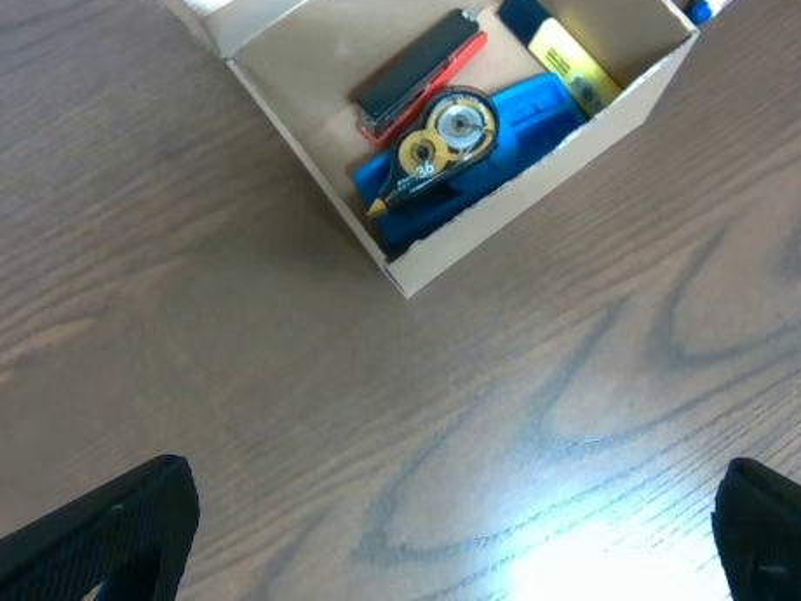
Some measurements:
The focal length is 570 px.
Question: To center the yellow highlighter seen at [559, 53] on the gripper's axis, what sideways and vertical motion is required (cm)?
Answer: right 7.0, up 4.9

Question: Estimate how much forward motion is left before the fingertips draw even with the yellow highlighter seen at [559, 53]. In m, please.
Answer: 0.316

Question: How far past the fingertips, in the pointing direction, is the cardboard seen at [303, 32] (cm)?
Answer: 26.2

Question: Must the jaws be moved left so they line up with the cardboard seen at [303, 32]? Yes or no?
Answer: yes

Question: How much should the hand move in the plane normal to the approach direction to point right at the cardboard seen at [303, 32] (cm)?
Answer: left 7.8, up 6.3

